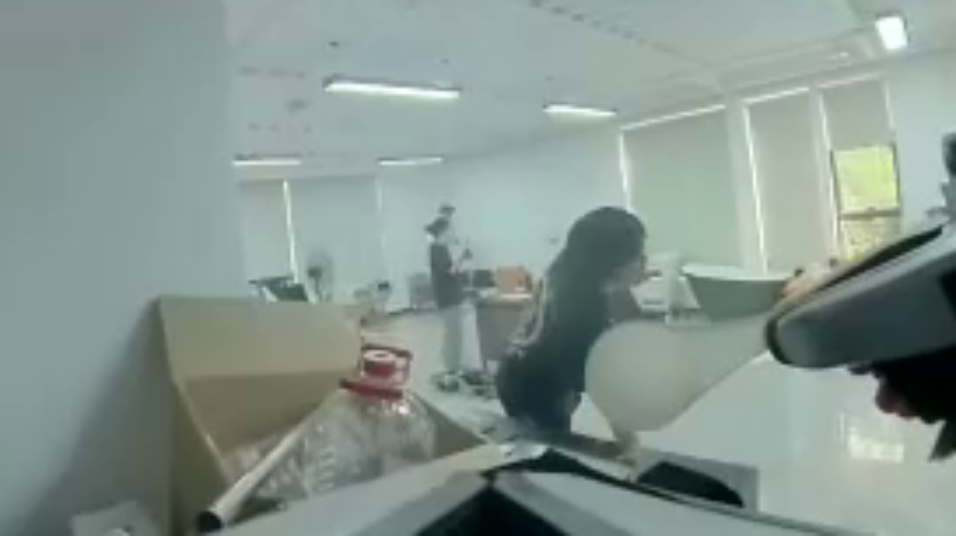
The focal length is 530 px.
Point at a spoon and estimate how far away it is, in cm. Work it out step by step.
Position in the image: (670, 366)
Endpoints: (645, 319), (699, 393)
Apparent size = sqrt((699 - 645)^2 + (393 - 319)^2) = 92 px
True size ≈ 3.8 cm
Distance from the camera = focal length * true size / apparent size = 530 * 3.8 / 92 = 21.9 cm
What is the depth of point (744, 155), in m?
4.241
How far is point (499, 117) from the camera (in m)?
4.768
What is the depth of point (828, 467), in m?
2.307
